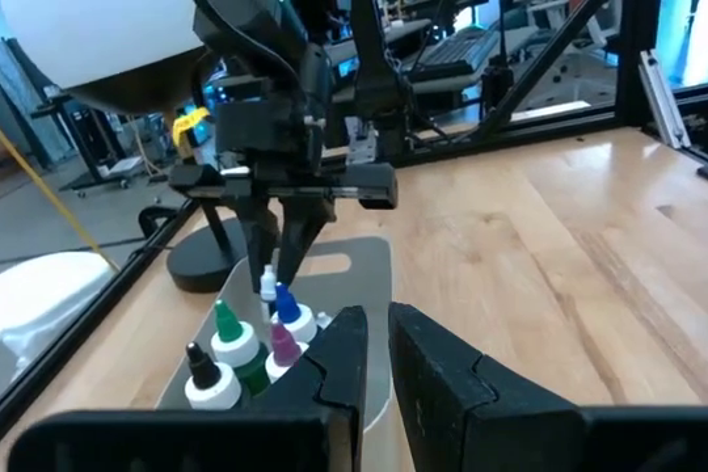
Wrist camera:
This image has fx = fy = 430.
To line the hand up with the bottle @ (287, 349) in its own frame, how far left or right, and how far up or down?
left: 3.5cm, down: 7.6cm
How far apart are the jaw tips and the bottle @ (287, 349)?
12.8cm
